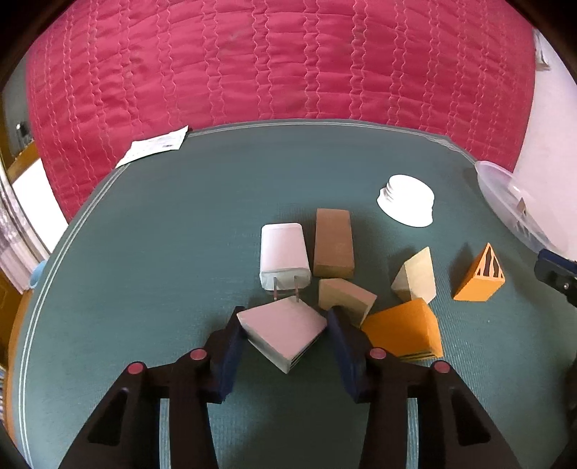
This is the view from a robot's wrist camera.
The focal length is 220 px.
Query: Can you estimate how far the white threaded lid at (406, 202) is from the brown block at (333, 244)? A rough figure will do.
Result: ~91 mm
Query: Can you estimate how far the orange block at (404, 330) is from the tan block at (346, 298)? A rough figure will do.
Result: ~38 mm
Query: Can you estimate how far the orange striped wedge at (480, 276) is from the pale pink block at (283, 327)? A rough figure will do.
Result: ~135 mm
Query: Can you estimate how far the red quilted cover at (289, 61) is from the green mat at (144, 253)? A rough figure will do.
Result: ~430 mm
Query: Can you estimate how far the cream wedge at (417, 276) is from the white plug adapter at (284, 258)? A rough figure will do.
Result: ~86 mm
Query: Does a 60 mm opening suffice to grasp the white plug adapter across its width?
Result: Yes
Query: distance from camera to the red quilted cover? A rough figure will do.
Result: ~322 mm
